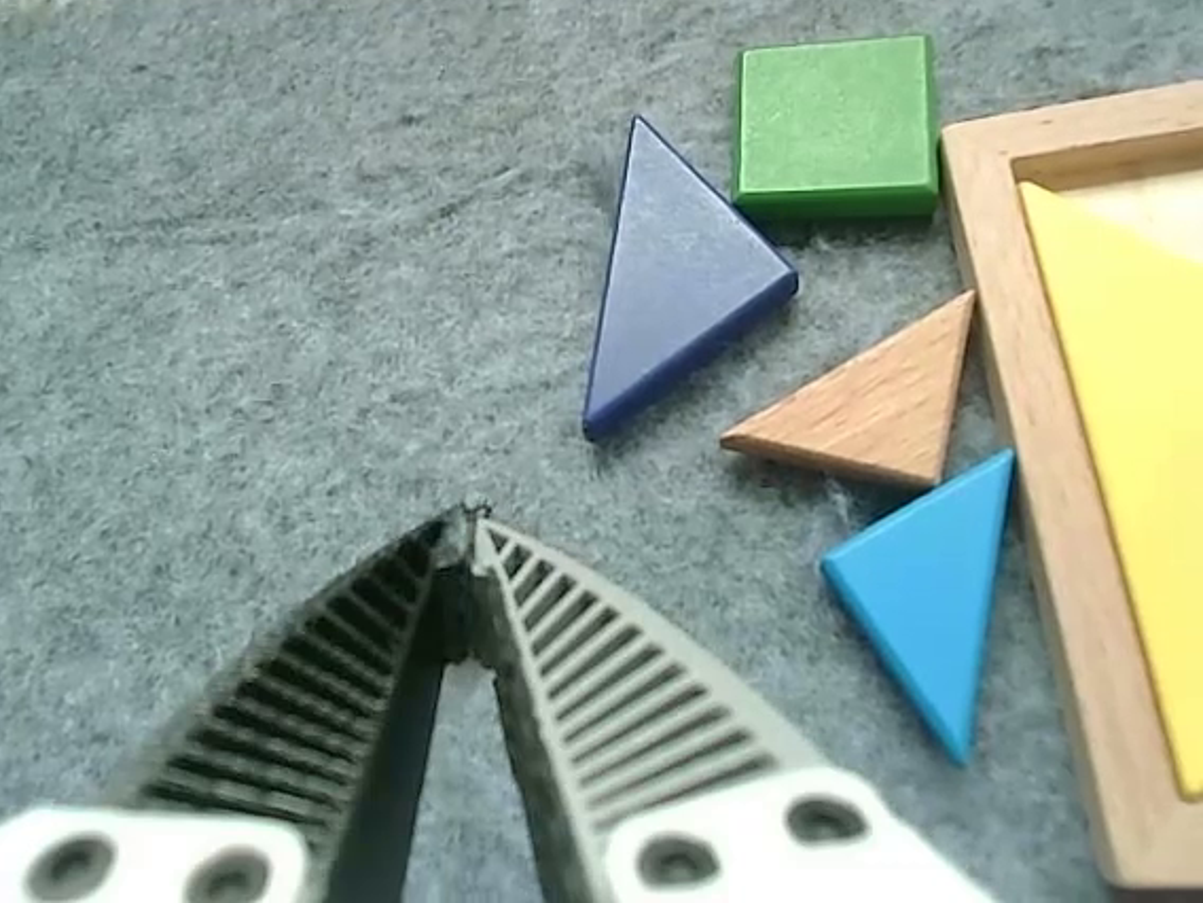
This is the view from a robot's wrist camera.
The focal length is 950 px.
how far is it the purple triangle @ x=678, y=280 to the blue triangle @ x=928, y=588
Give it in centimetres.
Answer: Close to 6.4 cm.
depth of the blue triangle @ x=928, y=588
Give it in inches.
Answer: Roughly 5.5 in from the viewpoint.
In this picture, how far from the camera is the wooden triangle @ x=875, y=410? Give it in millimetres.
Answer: Roughly 152 mm.
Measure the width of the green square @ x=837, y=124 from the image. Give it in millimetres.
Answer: Around 34 mm across.
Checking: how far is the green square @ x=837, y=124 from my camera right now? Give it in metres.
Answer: 0.171 m, roughly.
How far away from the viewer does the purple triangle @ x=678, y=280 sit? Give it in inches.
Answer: Close to 6.6 in.
